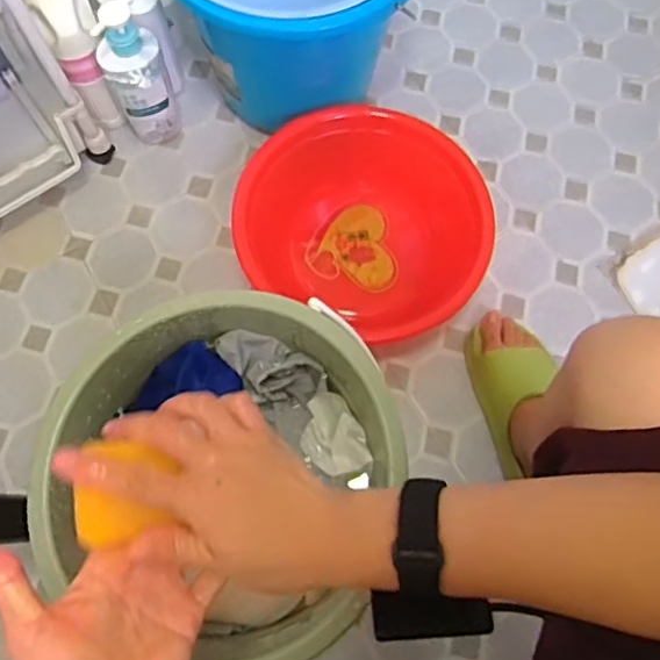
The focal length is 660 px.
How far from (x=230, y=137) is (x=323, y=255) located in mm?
246

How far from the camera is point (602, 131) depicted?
102.0 centimetres

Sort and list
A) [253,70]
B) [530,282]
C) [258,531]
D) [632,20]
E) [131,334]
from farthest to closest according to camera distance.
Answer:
[632,20], [530,282], [253,70], [131,334], [258,531]

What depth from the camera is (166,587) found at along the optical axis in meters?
0.41

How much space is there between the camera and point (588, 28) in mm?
1072

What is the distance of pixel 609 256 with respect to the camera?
97.3 centimetres

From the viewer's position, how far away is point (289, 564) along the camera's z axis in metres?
0.39

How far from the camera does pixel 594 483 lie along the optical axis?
0.38 m

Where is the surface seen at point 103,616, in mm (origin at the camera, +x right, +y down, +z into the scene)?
(-121, 148, 376)

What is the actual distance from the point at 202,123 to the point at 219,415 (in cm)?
71.6

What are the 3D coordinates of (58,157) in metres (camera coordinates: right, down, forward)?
(-0.381, -0.245, 0.898)

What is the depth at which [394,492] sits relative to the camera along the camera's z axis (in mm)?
399

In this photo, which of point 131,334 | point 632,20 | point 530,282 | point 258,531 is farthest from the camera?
point 632,20

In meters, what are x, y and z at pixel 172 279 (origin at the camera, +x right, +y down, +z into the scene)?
(-0.226, -0.078, 0.941)

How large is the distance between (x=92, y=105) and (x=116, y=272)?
265 mm

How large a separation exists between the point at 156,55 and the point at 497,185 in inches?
21.13

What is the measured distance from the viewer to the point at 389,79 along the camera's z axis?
41.09 inches

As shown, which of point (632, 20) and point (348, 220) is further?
point (632, 20)

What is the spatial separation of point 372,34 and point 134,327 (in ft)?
1.61

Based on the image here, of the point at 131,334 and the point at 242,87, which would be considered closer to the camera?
the point at 131,334

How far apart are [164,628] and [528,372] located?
0.60 metres

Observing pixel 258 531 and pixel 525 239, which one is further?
pixel 525 239

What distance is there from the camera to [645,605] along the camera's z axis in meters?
0.36
